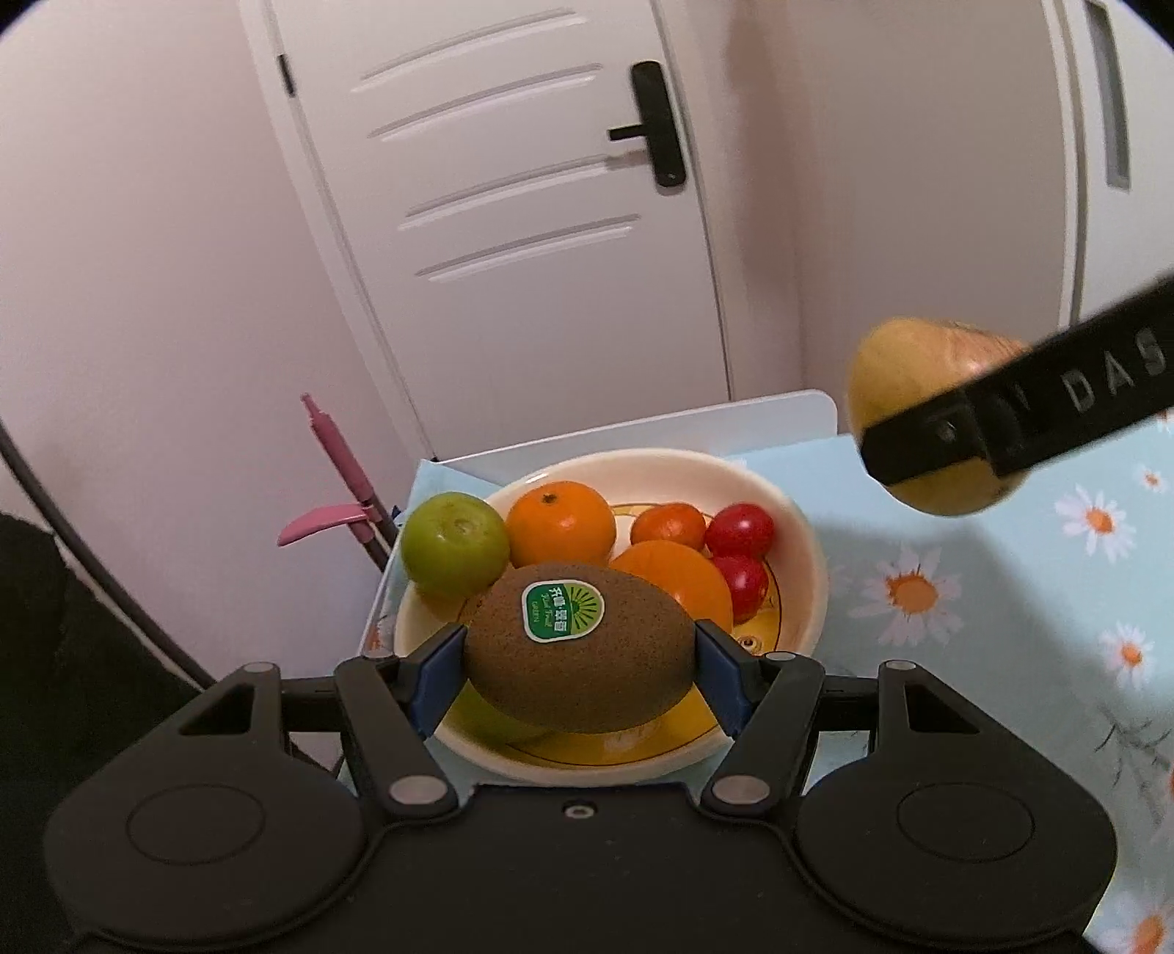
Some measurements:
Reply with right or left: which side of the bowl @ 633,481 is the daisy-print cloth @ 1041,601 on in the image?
right
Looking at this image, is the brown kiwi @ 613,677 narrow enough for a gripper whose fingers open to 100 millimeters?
yes
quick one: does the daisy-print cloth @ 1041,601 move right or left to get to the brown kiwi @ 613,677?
left
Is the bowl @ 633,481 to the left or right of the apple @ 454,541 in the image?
right
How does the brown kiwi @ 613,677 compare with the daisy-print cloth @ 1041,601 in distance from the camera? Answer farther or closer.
closer
